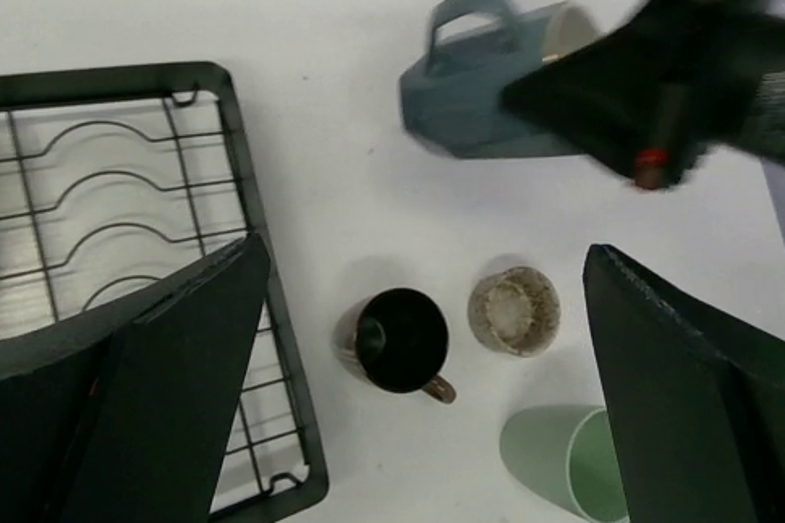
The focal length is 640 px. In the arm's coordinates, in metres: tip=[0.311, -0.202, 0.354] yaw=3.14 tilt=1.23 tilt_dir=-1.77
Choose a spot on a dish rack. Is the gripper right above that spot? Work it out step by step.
Dish rack: pixel (104, 178)
Spot straight below the gripper: (204, 328)
Error right in the image ≈ -0.077 m
Error up in the image ≈ 0.094 m
Image right, in the arm's axes = (cos(yaw), sin(yaw)) = (cos(3.14), sin(3.14)) = (-1.000, 0.002)
Image up, in the arm's axes = (-sin(yaw), cos(yaw)) = (-0.002, -1.000)
Move = error right × image right + error up × image up = -0.077 × (-1.000, 0.002) + 0.094 × (-0.002, -1.000) = (0.077, -0.094) m
New position = tip + move = (0.311, -0.202) + (0.077, -0.094) = (0.388, -0.296) m
Length of the move = √(0.077² + (-0.094)²) = 0.122 m
Lined up (within 0.02 m)? 0.122 ≥ 0.02, so no
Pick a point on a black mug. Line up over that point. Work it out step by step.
Black mug: pixel (392, 340)
Spot straight below the gripper: (204, 328)
Error right in the image ≈ 0.128 m
Error up in the image ≈ -0.004 m
Image right, in the arm's axes = (cos(yaw), sin(yaw)) = (cos(3.14), sin(3.14)) = (-1.000, 0.002)
Image up, in the arm's axes = (-sin(yaw), cos(yaw)) = (-0.002, -1.000)
Move = error right × image right + error up × image up = 0.128 × (-1.000, 0.002) + (-0.004) × (-0.002, -1.000) = (-0.128, 0.004) m
New position = tip + move = (0.311, -0.202) + (-0.128, 0.004) = (0.183, -0.198) m
Length of the move = √((-0.128)² + 0.004²) = 0.128 m
Lined up before the move (within 0.02 m)? 0.128 ≥ 0.02, so no
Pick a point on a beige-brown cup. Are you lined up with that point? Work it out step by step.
Beige-brown cup: pixel (513, 305)
Spot straight below the gripper: (204, 328)
Error right in the image ≈ 0.249 m
Error up in the image ≈ 0.030 m
Image right, in the arm's axes = (cos(yaw), sin(yaw)) = (cos(3.14), sin(3.14)) = (-1.000, 0.002)
Image up, in the arm's axes = (-sin(yaw), cos(yaw)) = (-0.002, -1.000)
Move = error right × image right + error up × image up = 0.249 × (-1.000, 0.002) + 0.030 × (-0.002, -1.000) = (-0.249, -0.030) m
New position = tip + move = (0.311, -0.202) + (-0.249, -0.030) = (0.062, -0.232) m
Length of the move = √((-0.249)² + (-0.030)²) = 0.251 m
Lined up (within 0.02 m)? 0.251 ≥ 0.02, so no
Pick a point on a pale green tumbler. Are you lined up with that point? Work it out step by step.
Pale green tumbler: pixel (557, 449)
Spot straight below the gripper: (204, 328)
Error right in the image ≈ 0.230 m
Error up in the image ≈ -0.077 m
Image right, in the arm's axes = (cos(yaw), sin(yaw)) = (cos(3.14), sin(3.14)) = (-1.000, 0.002)
Image up, in the arm's axes = (-sin(yaw), cos(yaw)) = (-0.002, -1.000)
Move = error right × image right + error up × image up = 0.230 × (-1.000, 0.002) + (-0.077) × (-0.002, -1.000) = (-0.230, 0.077) m
New position = tip + move = (0.311, -0.202) + (-0.230, 0.077) = (0.081, -0.125) m
Length of the move = √((-0.230)² + 0.077²) = 0.243 m
Lined up (within 0.02 m)? 0.243 ≥ 0.02, so no
